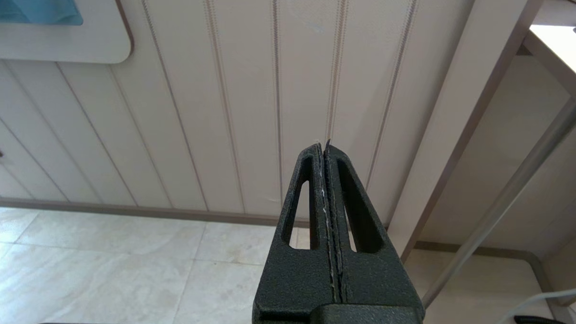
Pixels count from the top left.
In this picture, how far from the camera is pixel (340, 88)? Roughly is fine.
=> 65 centimetres
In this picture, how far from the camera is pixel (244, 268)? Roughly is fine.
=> 89 centimetres
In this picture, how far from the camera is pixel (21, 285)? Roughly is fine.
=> 89 centimetres
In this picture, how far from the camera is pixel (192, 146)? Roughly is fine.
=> 80 centimetres
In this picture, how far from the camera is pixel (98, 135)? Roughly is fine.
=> 80 centimetres
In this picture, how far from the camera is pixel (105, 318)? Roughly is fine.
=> 82 centimetres
